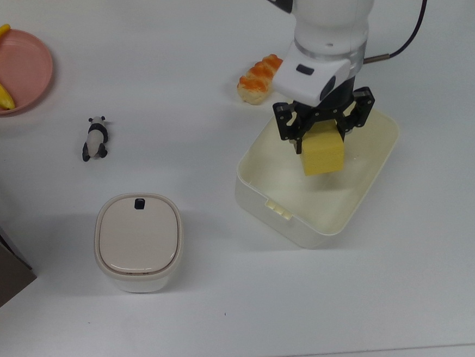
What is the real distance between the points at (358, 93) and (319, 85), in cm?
14.8
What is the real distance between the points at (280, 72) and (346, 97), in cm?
11.5
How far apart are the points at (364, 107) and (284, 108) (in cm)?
11.5
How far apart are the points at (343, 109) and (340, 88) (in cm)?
7.9
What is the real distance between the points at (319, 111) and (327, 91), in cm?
10.2
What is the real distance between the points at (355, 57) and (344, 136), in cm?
19.1
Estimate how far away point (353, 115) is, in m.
0.736
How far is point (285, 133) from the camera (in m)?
0.729
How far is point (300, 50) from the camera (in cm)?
60.2
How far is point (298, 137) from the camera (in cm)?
73.8
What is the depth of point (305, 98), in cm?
58.3
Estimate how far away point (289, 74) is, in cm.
59.5
